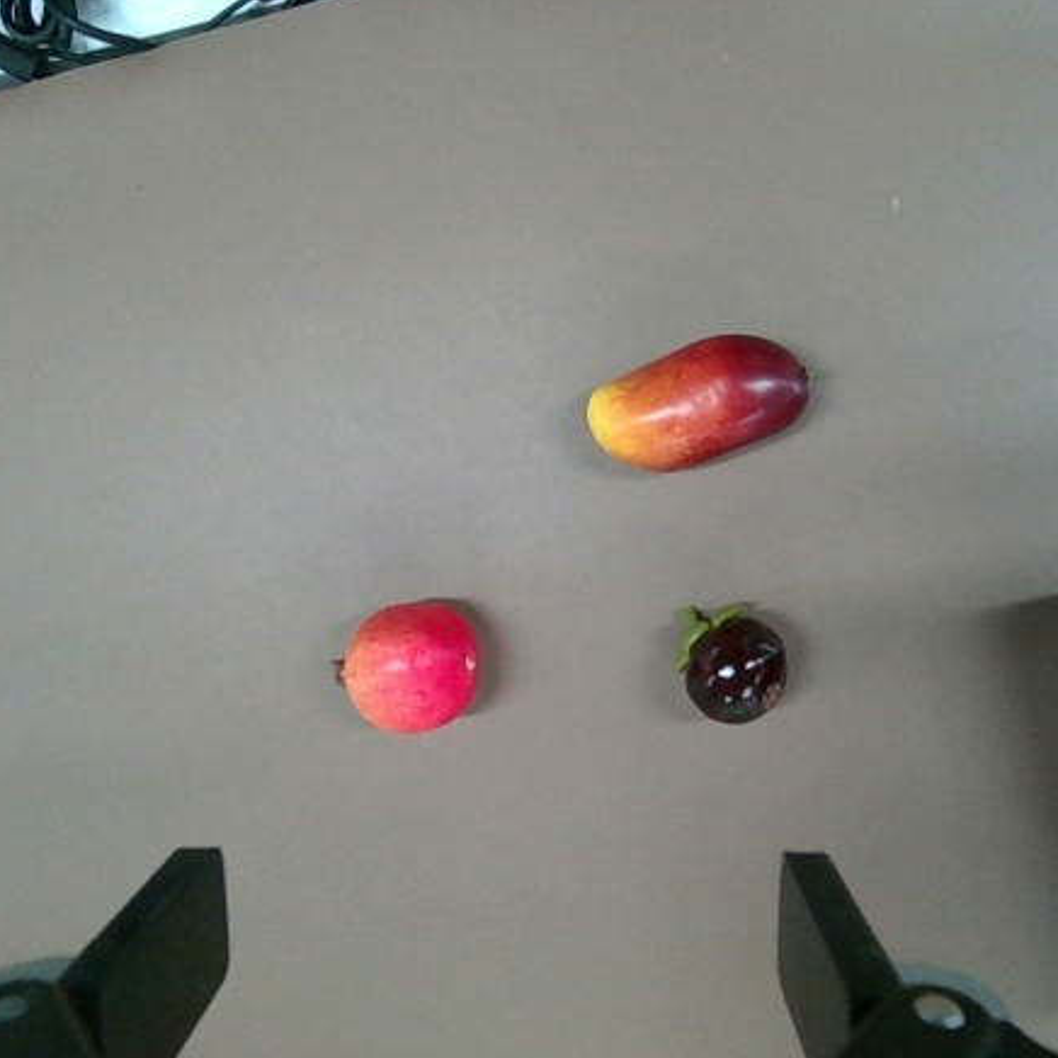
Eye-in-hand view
Operator: Cropping slivers off the image's upper edge, which object is lost sooner, the elongated red-yellow fruit @ <717, 394> or the smoother pinkish-red round fruit @ <411, 666>?
A: the elongated red-yellow fruit
B: the smoother pinkish-red round fruit
Robot: A
Operator: Leave the rightmost of the two items and take the other. Which one gets taken, the elongated red-yellow fruit @ <717, 394> or the smoother pinkish-red round fruit @ <411, 666>?
A: the smoother pinkish-red round fruit
B: the elongated red-yellow fruit
Robot: A
Operator: If the smoother pinkish-red round fruit @ <411, 666> were nudged slightly leftward in the image, would it get farther sideways from the elongated red-yellow fruit @ <717, 394>?
A: no
B: yes
Robot: B
